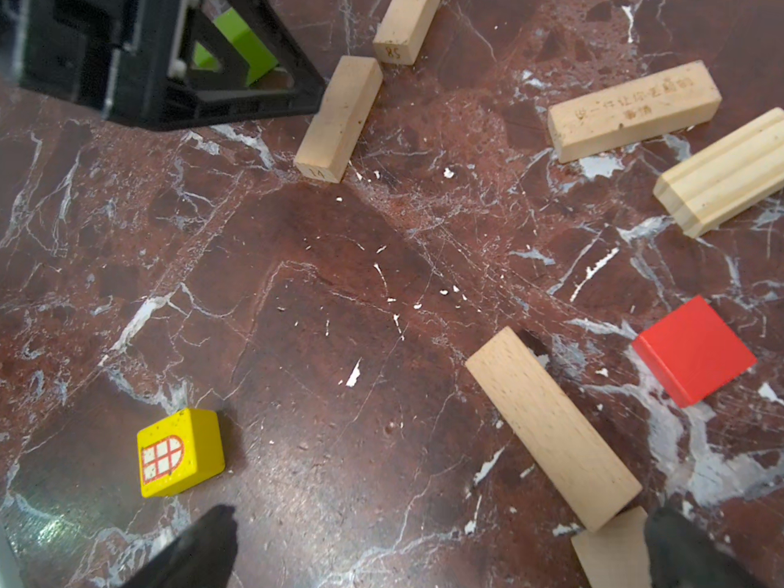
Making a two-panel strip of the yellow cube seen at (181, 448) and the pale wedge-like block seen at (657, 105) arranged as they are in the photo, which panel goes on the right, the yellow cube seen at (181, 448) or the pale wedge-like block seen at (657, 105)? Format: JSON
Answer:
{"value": "the pale wedge-like block"}
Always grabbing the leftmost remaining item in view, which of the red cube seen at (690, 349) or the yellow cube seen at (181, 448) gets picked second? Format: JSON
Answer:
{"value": "the red cube"}
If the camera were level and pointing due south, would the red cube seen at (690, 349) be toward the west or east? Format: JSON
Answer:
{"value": "west"}
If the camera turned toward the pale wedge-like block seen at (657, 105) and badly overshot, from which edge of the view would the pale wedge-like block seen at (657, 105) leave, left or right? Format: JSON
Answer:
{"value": "left"}
